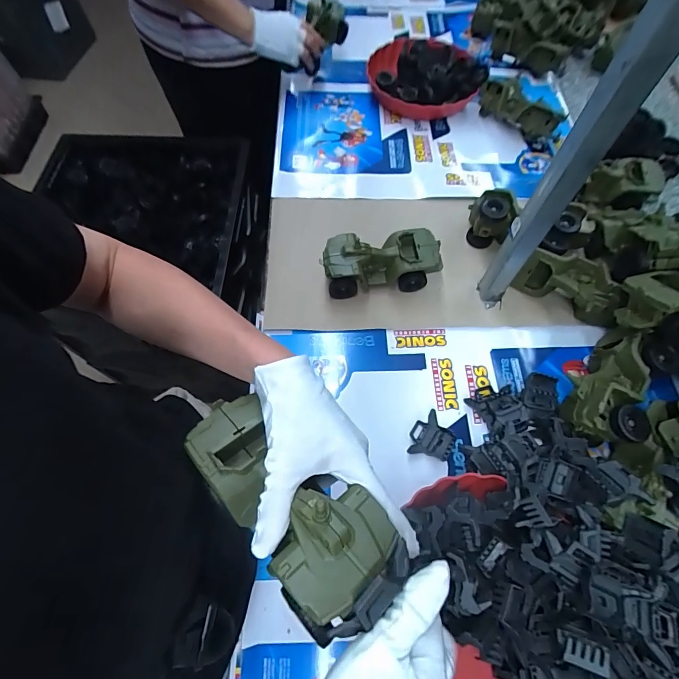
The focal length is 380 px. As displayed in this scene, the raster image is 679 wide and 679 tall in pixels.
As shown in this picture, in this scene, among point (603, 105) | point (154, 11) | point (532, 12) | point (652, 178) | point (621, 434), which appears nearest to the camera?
point (603, 105)

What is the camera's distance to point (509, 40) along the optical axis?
0.867m

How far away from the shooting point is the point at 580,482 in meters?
0.445

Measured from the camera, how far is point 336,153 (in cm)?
74.9

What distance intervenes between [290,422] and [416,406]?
0.291 metres

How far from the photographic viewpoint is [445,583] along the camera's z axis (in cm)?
23.3

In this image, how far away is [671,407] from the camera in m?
0.449

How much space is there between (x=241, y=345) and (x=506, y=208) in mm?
509

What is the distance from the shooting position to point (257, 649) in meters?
0.417

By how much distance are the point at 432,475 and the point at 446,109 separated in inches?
28.21

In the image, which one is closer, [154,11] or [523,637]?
[523,637]

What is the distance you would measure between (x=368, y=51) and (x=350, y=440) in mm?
1094

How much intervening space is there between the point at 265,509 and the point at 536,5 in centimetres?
109.6

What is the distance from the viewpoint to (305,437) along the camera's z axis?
27.9 cm

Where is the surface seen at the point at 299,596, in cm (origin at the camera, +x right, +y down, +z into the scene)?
(-2.4, 15.4, 22.7)

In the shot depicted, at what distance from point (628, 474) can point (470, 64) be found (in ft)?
2.729

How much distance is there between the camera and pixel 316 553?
241 millimetres

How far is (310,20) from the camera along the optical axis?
76.2cm

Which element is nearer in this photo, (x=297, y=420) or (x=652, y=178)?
(x=297, y=420)

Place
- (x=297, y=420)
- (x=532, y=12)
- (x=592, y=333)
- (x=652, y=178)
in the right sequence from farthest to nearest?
(x=532, y=12)
(x=652, y=178)
(x=592, y=333)
(x=297, y=420)

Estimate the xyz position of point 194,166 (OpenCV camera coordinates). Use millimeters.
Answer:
(-326, -391, 855)

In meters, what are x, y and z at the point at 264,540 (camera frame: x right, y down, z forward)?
(-0.049, 0.131, 0.248)

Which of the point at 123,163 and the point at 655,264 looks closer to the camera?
the point at 655,264
